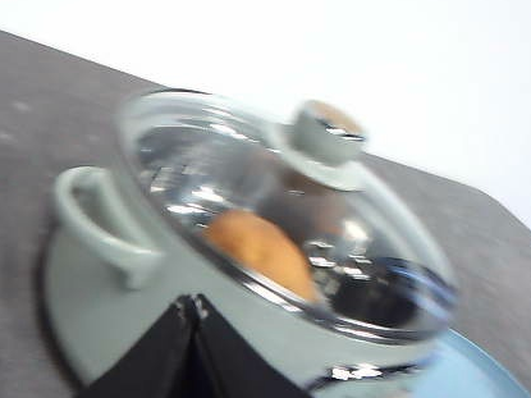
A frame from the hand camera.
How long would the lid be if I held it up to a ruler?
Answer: I'd say 236 millimetres.
